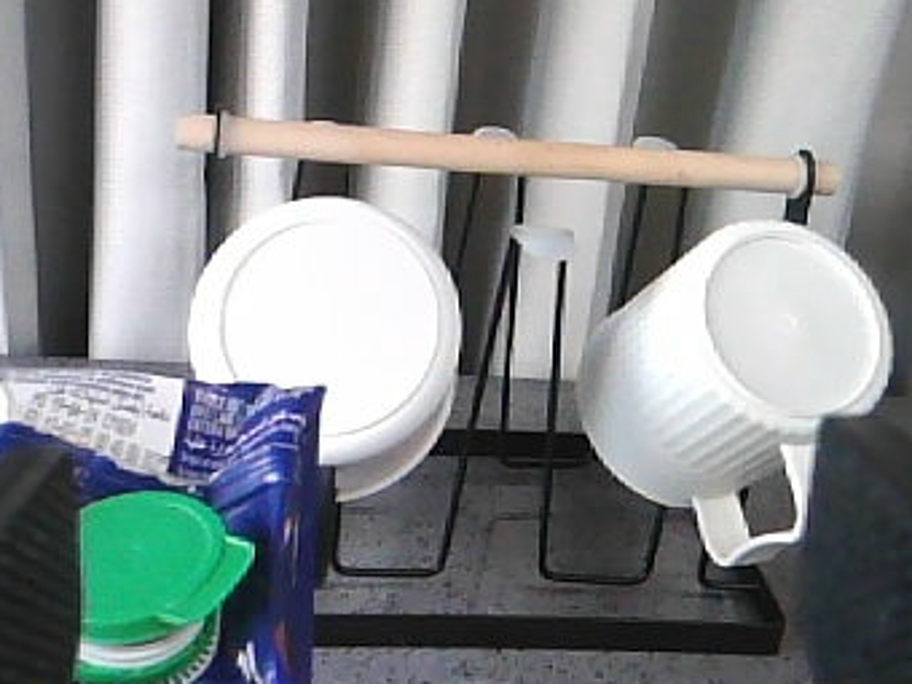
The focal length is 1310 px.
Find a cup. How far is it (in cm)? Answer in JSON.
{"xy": [714, 376], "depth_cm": 42.2}
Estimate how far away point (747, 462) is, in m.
0.444
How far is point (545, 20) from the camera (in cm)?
62.2
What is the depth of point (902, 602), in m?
0.093
